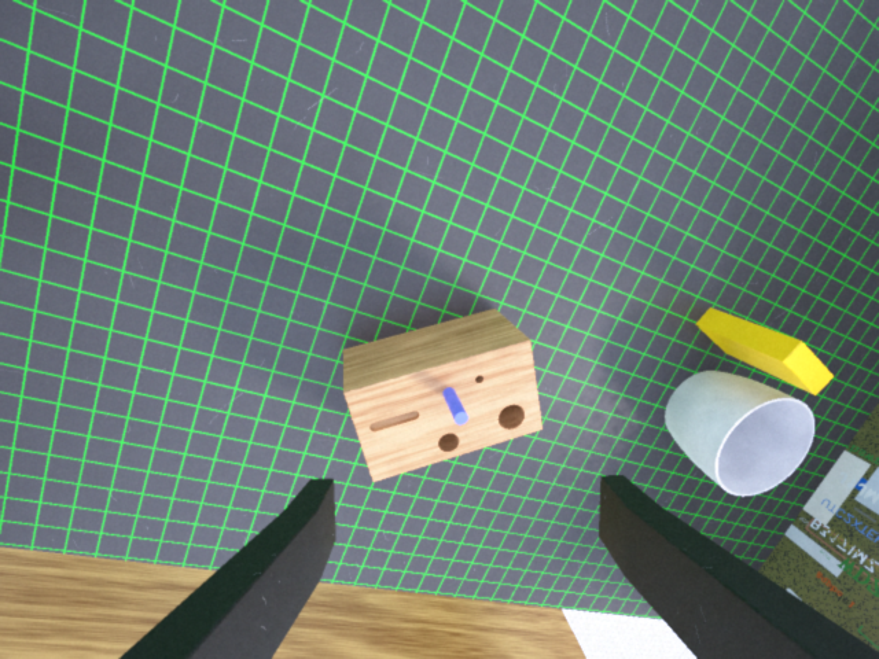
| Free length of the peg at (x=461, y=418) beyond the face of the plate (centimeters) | 3.3 |
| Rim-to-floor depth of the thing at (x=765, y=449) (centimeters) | 7.1 |
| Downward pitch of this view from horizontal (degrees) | 67 |
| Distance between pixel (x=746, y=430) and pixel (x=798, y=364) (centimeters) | 13.7 |
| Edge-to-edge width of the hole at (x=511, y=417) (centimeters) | 2.0 |
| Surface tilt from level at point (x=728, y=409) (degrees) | 89 |
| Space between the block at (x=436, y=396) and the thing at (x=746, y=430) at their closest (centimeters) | 16.8 |
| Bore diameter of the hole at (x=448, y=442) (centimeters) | 1.6 |
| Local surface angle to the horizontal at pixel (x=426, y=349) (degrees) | 90 |
